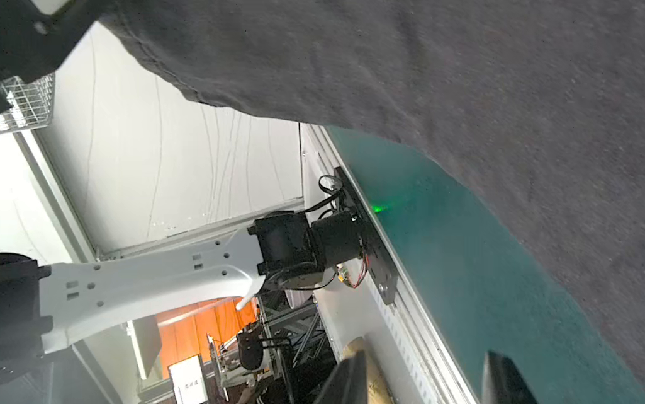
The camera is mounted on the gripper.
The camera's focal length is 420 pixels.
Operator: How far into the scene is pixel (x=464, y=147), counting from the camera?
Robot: Depth: 23.2 cm.
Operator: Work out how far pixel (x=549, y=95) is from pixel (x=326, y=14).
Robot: ~13.1 cm
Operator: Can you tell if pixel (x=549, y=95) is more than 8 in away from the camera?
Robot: No.
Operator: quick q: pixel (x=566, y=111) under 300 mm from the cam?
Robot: Yes.
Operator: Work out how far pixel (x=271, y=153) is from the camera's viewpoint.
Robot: About 86.9 cm from the camera.
